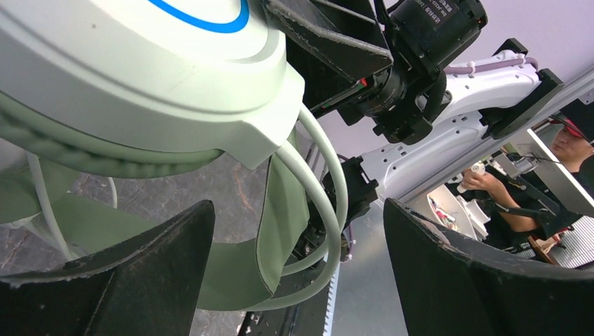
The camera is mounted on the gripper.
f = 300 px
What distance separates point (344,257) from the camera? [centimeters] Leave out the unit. 57.4
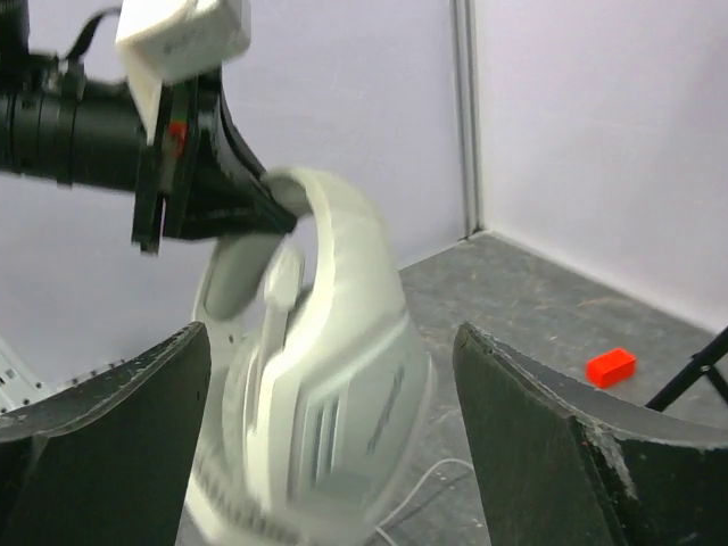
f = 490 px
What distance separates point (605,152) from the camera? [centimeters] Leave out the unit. 72.8
